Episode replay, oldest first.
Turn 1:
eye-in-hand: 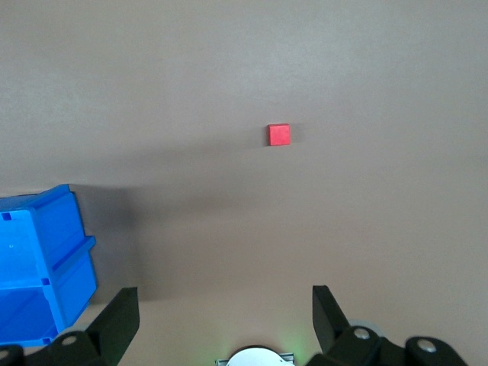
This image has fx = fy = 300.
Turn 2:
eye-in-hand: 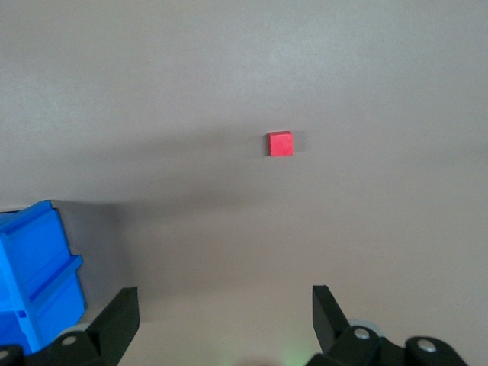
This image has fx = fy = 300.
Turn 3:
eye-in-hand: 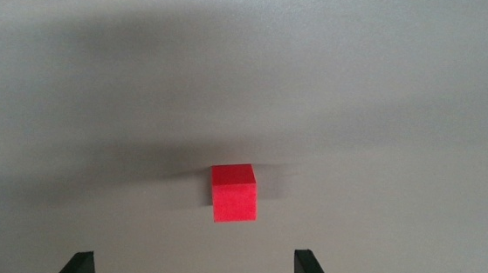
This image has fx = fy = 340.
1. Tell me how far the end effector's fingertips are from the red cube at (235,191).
4.1 inches
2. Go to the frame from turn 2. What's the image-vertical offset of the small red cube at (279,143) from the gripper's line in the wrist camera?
up by 3.5 inches
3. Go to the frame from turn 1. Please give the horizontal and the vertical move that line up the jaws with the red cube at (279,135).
right by 2.9 inches, then up by 4.1 inches
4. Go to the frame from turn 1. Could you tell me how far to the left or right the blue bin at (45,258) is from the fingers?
left by 11.8 inches
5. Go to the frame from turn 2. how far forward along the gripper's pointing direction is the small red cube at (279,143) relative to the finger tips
12.5 inches
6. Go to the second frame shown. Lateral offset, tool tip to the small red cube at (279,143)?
right by 2.7 inches
